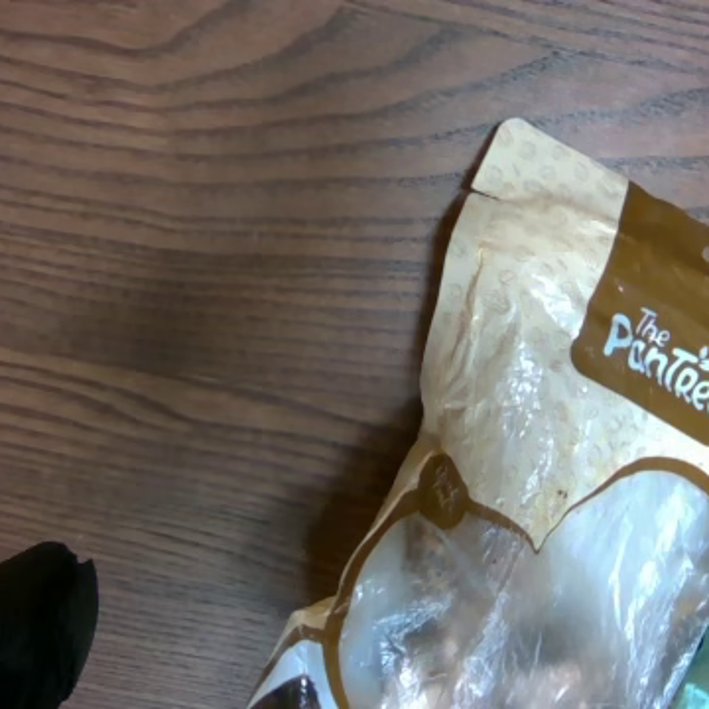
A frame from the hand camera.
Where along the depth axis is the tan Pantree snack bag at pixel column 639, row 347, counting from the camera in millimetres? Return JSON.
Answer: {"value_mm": 182}
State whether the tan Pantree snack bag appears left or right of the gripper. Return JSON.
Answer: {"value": "right"}
